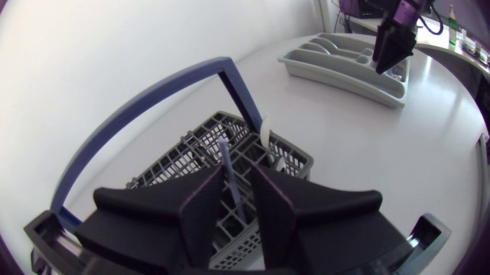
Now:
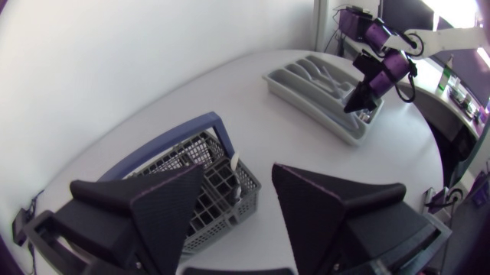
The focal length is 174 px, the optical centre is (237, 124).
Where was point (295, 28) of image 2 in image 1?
[299, 17]
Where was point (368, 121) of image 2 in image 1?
[403, 80]
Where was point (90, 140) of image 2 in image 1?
[102, 161]
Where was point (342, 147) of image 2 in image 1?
[386, 111]
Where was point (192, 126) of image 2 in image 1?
[189, 71]
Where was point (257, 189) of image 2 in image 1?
[308, 167]
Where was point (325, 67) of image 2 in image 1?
[339, 43]
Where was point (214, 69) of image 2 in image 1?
hidden
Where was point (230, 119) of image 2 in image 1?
hidden
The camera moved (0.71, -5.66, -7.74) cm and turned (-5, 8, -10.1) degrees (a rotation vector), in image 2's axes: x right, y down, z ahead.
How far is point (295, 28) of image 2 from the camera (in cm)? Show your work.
Match in image 1: (299, 17)
Lens distortion: too large to triangulate
Estimated depth ≈ 95.9 cm
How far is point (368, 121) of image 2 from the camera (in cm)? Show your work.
Match in image 1: (403, 80)
Lens distortion: too large to triangulate
Estimated depth ≈ 40.3 cm
